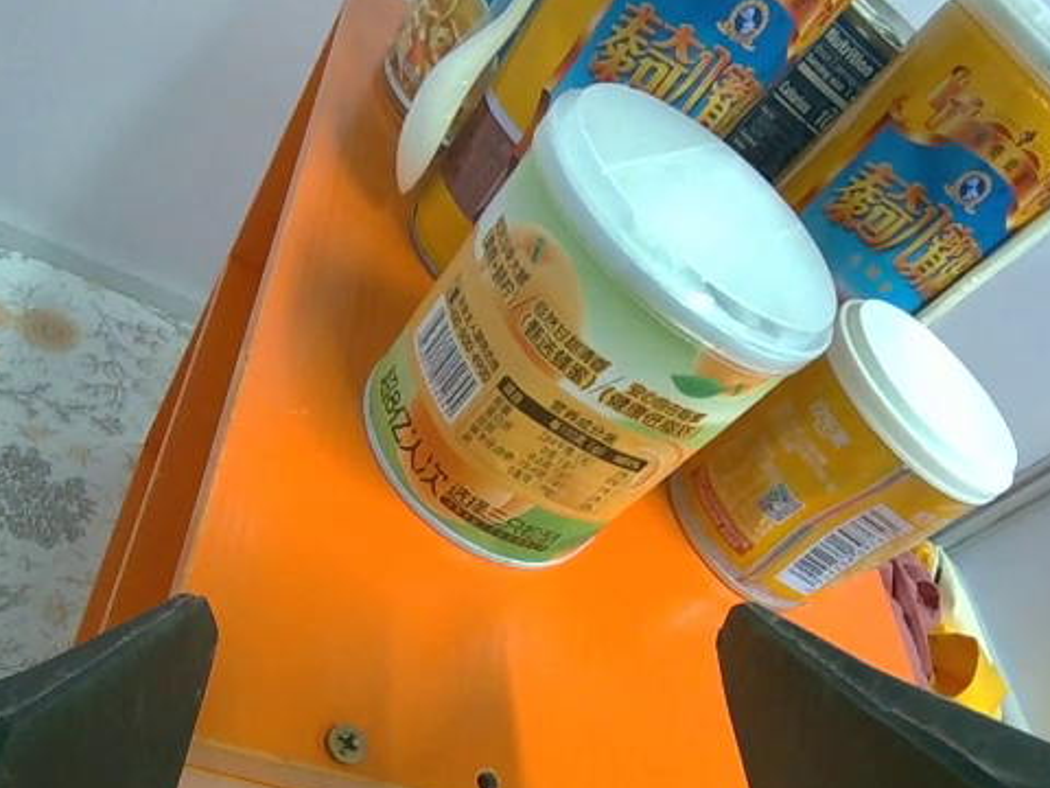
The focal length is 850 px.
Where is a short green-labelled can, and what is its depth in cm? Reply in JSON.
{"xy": [615, 327], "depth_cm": 15.7}
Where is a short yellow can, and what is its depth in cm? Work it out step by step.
Pixel: (845, 469)
Endpoints: (733, 588), (959, 362)
Apparent size = sqrt((959 - 733)^2 + (588 - 362)^2) = 320 px
Real size ≈ 9.1 cm
Distance from the camera = focal length * real size / apparent size = 850 * 9.1 / 320 = 24.2 cm
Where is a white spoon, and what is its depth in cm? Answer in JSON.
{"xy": [462, 86], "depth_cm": 23.5}
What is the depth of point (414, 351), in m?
0.196
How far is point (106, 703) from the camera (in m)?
0.111
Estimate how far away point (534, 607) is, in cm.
20.8
